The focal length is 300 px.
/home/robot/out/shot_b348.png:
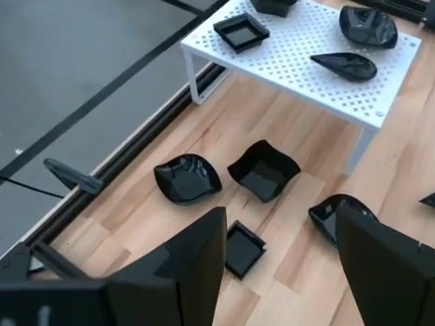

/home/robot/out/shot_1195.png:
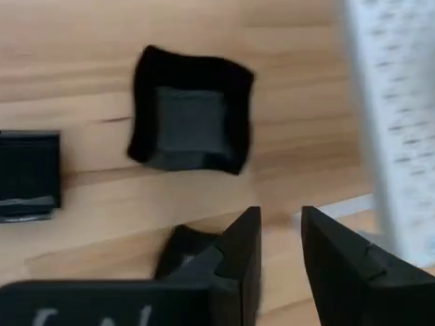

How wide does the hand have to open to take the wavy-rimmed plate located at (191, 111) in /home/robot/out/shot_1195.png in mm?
96 mm

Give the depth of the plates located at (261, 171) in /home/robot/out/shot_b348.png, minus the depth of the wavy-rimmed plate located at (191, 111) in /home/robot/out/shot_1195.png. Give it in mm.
223 mm

